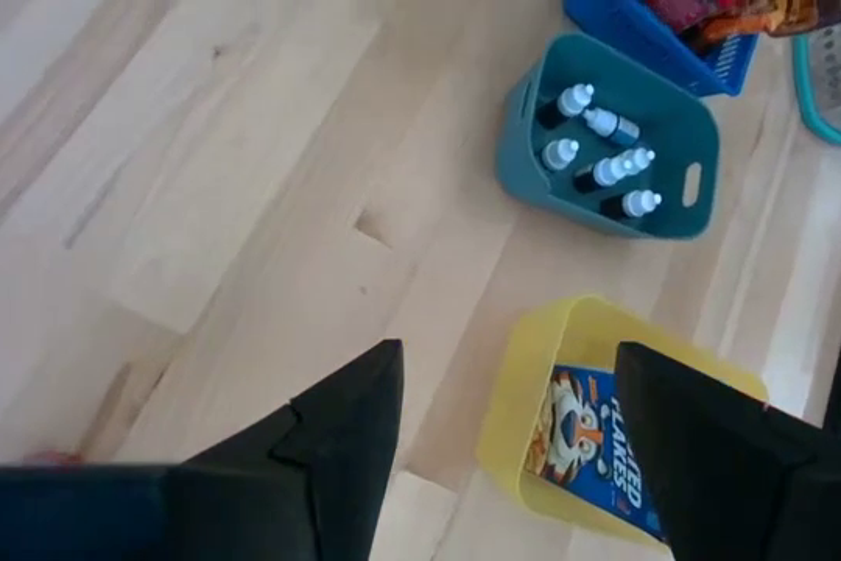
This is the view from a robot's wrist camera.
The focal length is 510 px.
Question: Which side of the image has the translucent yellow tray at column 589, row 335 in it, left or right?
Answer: right

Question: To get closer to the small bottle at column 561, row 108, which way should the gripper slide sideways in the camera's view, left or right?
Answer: right

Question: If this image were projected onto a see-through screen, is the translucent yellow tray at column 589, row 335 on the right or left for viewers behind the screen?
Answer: left

